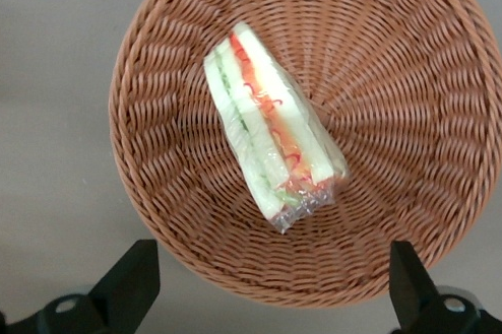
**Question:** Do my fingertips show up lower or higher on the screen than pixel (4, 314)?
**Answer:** higher

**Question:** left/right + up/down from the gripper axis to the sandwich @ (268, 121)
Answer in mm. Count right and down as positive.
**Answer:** -11, -38

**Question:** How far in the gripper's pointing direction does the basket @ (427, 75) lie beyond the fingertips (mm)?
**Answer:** 172

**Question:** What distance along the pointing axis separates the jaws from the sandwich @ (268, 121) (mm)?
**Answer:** 89

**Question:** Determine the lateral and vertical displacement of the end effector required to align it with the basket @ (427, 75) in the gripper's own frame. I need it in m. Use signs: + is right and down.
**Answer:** 0.11, -0.06

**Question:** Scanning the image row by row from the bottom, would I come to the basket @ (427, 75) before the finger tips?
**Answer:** no

